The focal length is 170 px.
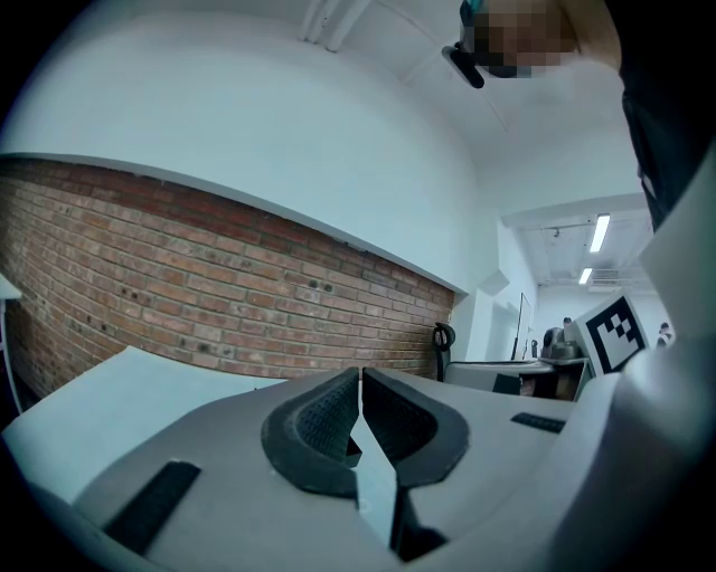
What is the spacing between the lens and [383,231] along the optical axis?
73.3 cm

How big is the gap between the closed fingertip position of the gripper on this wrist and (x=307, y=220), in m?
0.604

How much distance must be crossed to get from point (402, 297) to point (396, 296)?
1.79 inches

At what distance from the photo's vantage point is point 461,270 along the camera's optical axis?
1.096 m

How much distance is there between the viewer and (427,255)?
0.894m

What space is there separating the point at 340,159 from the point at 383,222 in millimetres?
337

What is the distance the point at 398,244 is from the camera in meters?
0.780

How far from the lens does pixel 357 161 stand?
2.175ft

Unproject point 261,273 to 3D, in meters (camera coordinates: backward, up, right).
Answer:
(-0.602, 0.048, -0.377)

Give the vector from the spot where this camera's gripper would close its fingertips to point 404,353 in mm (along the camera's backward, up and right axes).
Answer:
(-876, -370, 276)

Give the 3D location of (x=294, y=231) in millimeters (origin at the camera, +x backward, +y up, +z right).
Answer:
(-665, 226, -267)

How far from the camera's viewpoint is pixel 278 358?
2.052 ft

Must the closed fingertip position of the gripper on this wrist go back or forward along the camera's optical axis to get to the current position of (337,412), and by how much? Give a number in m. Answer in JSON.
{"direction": "back", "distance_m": 0.030}

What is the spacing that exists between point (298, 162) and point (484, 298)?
154.6 cm

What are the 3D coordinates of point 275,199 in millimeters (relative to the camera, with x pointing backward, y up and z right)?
(-504, 293, -280)

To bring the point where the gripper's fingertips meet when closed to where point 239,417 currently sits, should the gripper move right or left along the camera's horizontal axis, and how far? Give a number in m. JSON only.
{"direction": "left", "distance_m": 0.054}

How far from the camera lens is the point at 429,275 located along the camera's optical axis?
96.2 centimetres

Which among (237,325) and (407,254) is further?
(407,254)

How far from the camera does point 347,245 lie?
79.3cm

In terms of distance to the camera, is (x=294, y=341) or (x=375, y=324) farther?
(x=375, y=324)

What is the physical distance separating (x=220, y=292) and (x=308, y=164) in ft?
1.912

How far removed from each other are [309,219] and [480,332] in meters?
1.444

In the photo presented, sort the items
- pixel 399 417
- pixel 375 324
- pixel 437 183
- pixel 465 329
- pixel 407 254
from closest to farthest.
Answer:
pixel 399 417
pixel 407 254
pixel 375 324
pixel 437 183
pixel 465 329

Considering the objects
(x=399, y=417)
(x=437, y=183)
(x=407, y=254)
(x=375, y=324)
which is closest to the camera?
(x=399, y=417)

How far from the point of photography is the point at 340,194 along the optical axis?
2.052ft

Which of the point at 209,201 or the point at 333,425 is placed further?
the point at 209,201

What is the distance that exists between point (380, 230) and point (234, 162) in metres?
0.628
